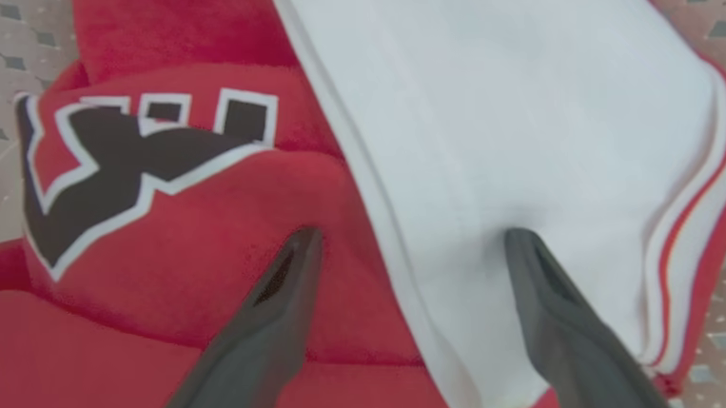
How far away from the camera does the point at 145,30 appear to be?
0.431ft

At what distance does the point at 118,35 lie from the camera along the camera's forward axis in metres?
0.132

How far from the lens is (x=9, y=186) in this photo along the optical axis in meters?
0.200

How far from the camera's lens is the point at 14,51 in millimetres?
168

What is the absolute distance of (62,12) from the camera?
0.548 feet

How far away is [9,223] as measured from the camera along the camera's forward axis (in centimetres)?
20.0
